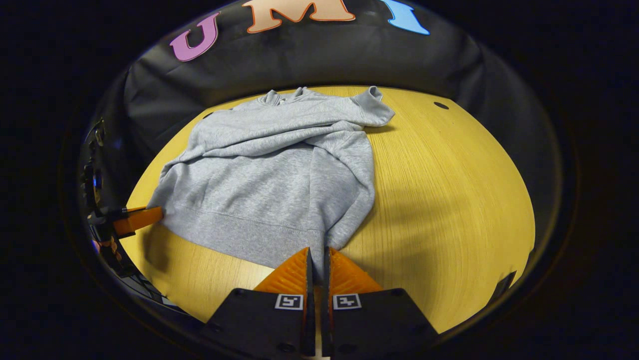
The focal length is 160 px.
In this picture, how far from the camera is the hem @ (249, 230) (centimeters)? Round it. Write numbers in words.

Sixteen centimetres.

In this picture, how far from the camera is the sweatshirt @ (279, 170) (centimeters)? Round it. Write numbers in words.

Twenty-one centimetres.

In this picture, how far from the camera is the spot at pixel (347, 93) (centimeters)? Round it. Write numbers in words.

Thirty-nine centimetres.

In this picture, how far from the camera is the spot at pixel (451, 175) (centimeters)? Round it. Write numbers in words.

Eighteen centimetres.

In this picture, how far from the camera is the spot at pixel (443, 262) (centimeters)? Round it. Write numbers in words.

Eleven centimetres.

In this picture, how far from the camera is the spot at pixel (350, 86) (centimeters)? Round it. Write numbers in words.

Forty-four centimetres.

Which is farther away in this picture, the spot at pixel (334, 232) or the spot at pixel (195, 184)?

The spot at pixel (195, 184).

